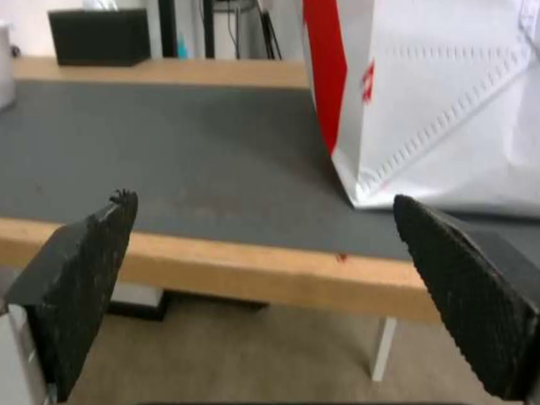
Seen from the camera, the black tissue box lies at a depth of 29 inches.
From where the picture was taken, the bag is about 9 inches away.
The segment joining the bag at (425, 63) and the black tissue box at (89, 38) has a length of 30 inches.
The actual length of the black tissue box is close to 9 inches.
